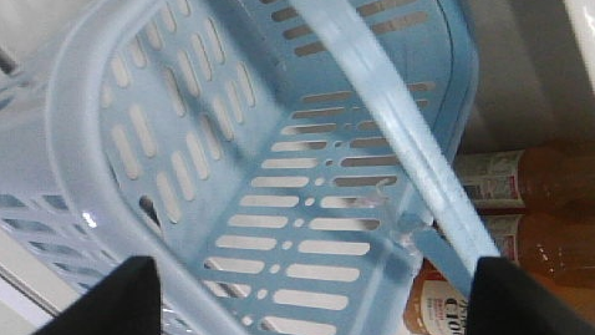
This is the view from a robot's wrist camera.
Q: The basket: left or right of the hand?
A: Left.
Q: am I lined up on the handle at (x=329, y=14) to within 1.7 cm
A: No.
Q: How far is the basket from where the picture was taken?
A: 45.8 cm.
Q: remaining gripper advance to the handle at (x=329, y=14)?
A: 8.4 cm.
